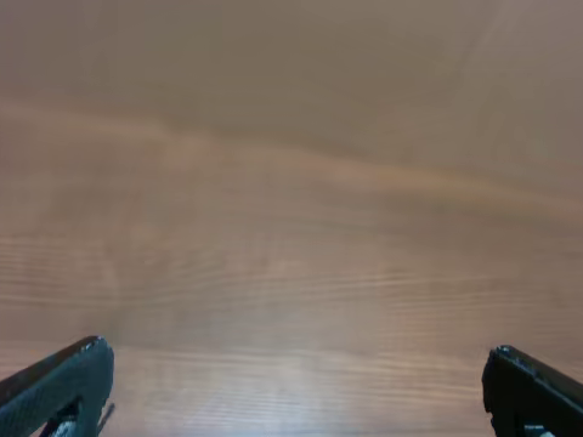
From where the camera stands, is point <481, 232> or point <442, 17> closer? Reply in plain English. Point <442, 17> is the nearer one.
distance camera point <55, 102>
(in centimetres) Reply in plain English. It's about 58.5 centimetres away.
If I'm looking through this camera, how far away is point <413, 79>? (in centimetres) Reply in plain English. Point <413, 79> sits about 61.2 centimetres away.
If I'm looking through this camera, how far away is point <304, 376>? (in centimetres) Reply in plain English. About 39.9 centimetres.
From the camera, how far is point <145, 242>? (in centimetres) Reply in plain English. Depth: 46.3 centimetres.
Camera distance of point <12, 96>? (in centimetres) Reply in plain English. It's 57.3 centimetres away.
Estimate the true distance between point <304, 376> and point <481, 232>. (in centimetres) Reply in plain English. Close to 41.0 centimetres.
